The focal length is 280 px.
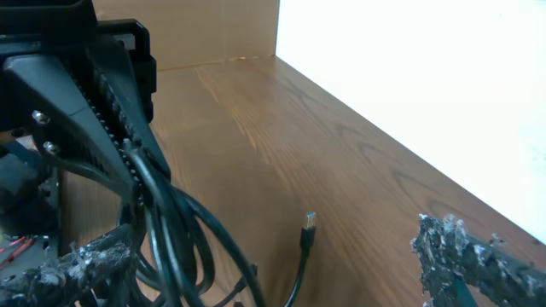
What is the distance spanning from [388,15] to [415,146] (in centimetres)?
31.8

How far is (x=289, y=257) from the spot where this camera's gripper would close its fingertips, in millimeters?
378

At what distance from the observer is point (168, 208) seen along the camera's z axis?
0.397 feet

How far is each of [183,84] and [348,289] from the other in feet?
2.461

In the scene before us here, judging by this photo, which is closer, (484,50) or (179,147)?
(484,50)

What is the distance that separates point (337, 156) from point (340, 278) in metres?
0.297

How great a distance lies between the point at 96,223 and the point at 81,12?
435 millimetres

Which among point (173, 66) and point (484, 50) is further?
point (173, 66)

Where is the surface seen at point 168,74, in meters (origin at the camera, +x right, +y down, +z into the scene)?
(-0.347, -0.264, 0.937)

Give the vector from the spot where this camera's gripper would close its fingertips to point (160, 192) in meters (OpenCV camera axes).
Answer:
(-0.048, -0.017, 0.028)

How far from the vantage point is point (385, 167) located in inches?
24.85

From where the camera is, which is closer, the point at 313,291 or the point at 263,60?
the point at 313,291

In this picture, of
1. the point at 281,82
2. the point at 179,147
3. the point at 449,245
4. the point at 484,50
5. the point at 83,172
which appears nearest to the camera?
the point at 449,245

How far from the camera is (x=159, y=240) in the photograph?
0.385 feet

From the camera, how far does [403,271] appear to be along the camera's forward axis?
43.8 cm

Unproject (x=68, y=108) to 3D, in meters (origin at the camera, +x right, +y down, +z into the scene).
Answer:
(-0.092, -0.020, 0.125)

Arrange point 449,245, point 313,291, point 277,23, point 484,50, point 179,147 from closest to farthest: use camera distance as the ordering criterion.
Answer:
point 449,245 < point 313,291 < point 484,50 < point 179,147 < point 277,23

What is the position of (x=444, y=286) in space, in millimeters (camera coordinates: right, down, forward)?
(52, 40, 81)

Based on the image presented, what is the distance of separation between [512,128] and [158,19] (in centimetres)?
94.1

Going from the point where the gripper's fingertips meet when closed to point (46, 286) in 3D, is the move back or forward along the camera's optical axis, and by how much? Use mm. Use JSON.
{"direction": "back", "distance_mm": 36}

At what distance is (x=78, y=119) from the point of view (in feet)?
0.409

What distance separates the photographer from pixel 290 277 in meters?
0.420

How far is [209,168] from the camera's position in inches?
23.49

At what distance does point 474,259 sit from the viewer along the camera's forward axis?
6.6cm

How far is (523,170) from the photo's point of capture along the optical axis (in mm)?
492

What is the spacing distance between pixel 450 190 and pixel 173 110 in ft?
2.318

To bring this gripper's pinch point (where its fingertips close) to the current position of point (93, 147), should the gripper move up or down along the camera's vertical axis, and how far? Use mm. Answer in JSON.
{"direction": "up", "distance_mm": 37}
